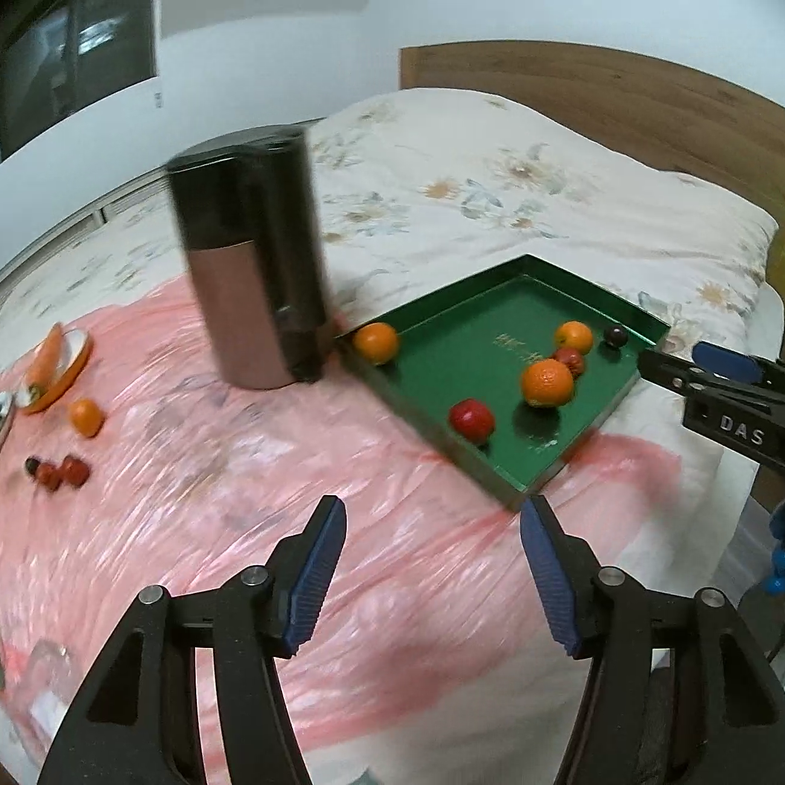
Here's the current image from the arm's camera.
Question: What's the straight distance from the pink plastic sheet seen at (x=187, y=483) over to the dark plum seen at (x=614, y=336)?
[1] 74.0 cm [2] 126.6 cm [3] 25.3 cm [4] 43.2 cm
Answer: [4]

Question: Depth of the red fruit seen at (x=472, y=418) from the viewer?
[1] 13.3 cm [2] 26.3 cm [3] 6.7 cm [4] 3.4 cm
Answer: [2]

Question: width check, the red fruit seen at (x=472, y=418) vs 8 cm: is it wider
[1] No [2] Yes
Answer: [1]

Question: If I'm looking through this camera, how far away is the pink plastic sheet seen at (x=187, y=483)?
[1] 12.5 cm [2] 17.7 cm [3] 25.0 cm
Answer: [3]

